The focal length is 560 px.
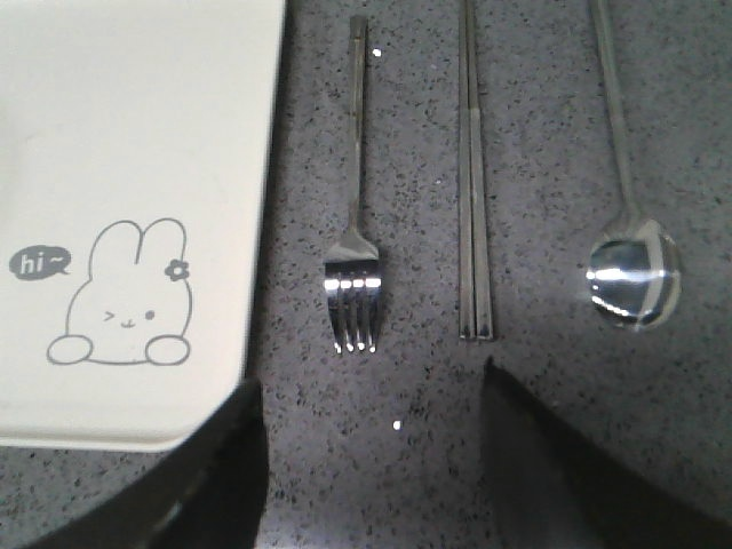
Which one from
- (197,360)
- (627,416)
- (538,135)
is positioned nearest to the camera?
(627,416)

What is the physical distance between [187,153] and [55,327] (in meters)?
0.104

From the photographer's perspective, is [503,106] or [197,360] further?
[503,106]

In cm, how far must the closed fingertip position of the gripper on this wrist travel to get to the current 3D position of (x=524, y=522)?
3.6

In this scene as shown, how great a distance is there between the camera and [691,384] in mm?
222

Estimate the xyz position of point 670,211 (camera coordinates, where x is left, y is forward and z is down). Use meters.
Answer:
(-0.135, 0.248, -0.022)

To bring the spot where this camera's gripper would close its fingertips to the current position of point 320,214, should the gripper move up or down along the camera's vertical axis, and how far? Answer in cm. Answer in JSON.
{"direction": "up", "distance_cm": 5.4}

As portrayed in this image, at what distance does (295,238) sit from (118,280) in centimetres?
8.6

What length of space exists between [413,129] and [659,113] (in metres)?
0.115

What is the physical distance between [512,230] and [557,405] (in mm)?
78

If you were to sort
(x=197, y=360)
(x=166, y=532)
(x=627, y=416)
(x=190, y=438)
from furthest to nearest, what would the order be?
(x=197, y=360) → (x=627, y=416) → (x=190, y=438) → (x=166, y=532)

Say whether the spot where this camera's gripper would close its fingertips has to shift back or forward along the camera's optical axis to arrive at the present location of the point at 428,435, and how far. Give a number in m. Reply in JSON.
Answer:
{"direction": "forward", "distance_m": 0.110}

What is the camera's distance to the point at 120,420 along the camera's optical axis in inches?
9.40

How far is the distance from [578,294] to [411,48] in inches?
6.10

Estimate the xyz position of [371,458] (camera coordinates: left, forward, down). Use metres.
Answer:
(-0.004, 0.226, 0.079)

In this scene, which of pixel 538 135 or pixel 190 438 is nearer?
pixel 190 438

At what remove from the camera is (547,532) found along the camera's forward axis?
79 millimetres

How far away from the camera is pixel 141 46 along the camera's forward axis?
1.053 ft

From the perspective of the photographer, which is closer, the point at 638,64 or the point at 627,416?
the point at 627,416

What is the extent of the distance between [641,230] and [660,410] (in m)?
0.076

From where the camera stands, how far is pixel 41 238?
28.3 centimetres

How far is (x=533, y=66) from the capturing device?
286mm

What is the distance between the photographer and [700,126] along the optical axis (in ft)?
0.859

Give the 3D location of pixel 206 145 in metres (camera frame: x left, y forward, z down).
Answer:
(0.080, 0.291, -0.059)

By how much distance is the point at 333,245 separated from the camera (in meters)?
0.262

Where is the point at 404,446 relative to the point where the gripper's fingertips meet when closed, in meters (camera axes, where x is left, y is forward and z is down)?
(-0.014, 0.110, 0.042)

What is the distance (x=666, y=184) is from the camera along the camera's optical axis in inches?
9.97
